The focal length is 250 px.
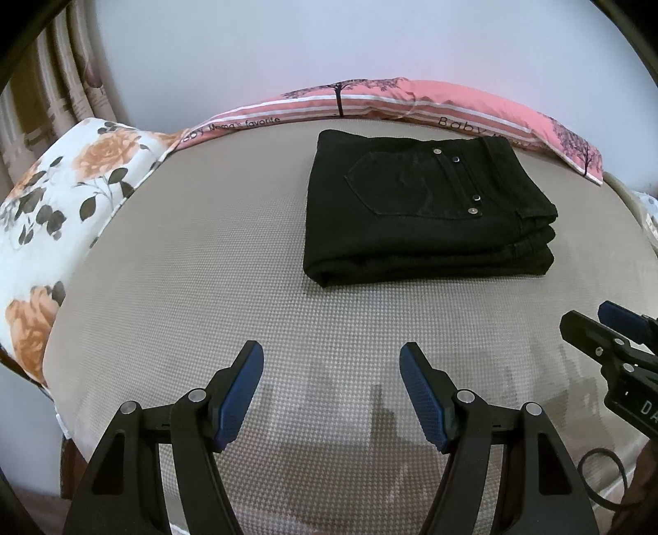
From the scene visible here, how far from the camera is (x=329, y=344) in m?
0.182

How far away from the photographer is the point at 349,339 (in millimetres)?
183

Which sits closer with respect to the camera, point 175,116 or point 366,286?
point 366,286

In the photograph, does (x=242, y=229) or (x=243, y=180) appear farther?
(x=243, y=180)

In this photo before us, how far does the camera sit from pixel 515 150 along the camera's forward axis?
1.153 ft

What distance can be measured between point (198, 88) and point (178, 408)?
80.3cm

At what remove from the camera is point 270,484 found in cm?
12.4

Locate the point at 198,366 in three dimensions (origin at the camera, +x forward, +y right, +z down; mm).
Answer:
(177, -105, 71)

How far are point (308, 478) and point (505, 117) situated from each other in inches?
22.69

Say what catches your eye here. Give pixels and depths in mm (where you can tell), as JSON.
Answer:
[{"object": "pink striped pillow", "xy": [411, 103], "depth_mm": 353}, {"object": "white floral pillow", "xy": [54, 206]}, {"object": "curtain", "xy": [41, 91]}, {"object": "cable", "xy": [623, 473]}, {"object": "beige bed", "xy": [206, 268], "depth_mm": 237}]

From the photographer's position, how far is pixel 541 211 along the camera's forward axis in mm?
176

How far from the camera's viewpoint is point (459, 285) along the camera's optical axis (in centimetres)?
19.9

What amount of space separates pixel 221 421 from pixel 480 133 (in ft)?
1.776

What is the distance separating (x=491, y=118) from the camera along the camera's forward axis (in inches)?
12.82

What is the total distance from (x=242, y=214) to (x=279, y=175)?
0.266 ft

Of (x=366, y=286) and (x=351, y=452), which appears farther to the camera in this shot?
(x=366, y=286)

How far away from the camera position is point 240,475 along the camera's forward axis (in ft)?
0.419

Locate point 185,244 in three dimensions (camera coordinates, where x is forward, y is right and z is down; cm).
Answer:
(26.2, -16.8, -4.0)
